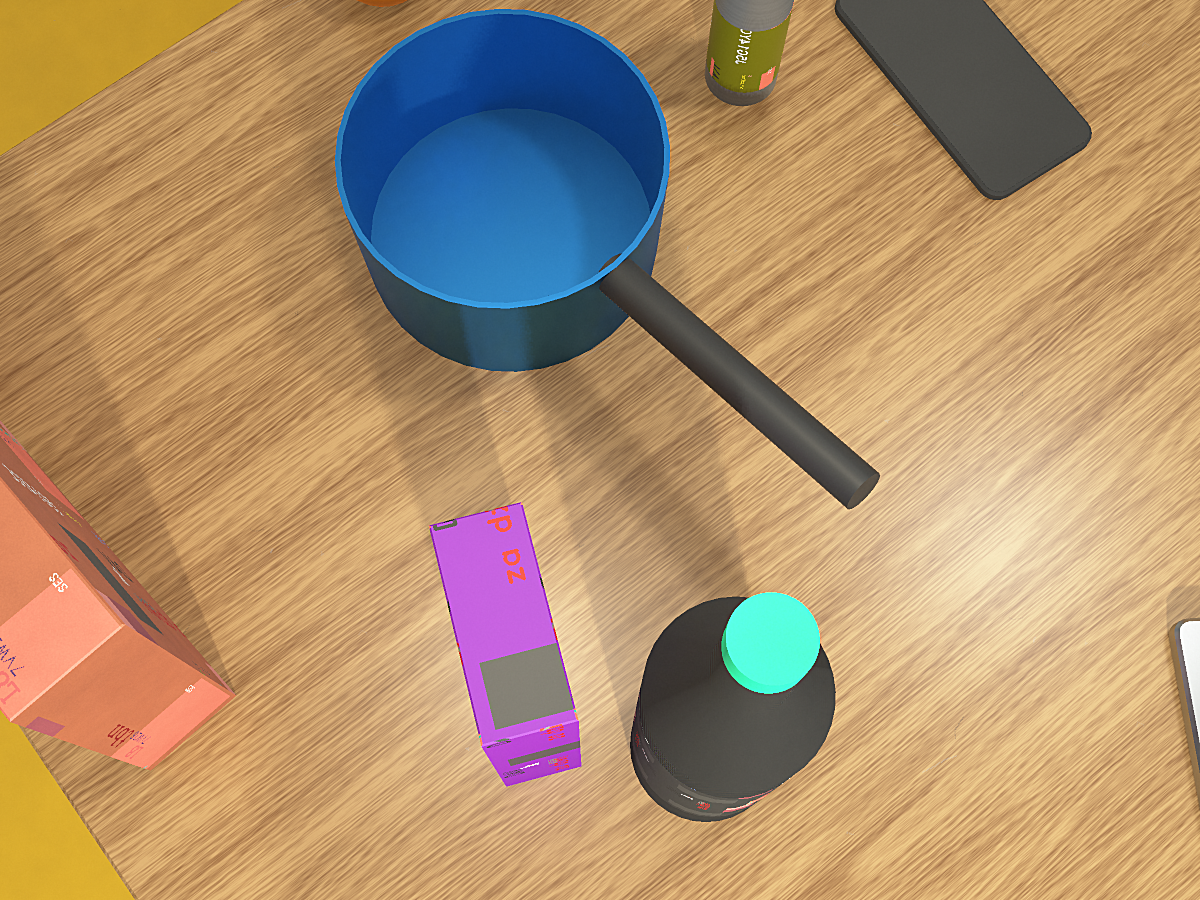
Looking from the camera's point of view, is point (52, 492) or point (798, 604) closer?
point (798, 604)

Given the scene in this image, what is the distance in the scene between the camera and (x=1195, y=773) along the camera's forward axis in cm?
75.5

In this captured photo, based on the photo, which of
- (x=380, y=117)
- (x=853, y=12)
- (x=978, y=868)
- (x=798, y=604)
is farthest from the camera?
(x=853, y=12)

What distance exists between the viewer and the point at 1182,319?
835 mm

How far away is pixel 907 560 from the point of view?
79.2 centimetres

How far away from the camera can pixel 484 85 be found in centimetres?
84.3

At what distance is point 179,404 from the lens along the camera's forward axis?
816 millimetres

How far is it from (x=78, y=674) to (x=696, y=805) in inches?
10.60

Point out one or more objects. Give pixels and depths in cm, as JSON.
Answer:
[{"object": "pot", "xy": [535, 210], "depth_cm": 84.8}, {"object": "box", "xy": [507, 644], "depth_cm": 59.5}]

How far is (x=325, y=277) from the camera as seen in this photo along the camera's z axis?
840 mm

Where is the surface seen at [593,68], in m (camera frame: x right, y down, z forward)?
(-0.004, -0.205, 0.804)

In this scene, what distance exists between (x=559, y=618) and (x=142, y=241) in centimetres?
32.1

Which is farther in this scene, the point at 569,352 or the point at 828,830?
the point at 569,352

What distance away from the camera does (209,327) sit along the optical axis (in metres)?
0.83

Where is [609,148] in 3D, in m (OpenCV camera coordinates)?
(0.005, -0.174, 0.861)

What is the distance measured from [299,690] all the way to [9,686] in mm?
209

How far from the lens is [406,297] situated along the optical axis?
2.494 feet

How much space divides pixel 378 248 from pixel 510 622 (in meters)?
0.32
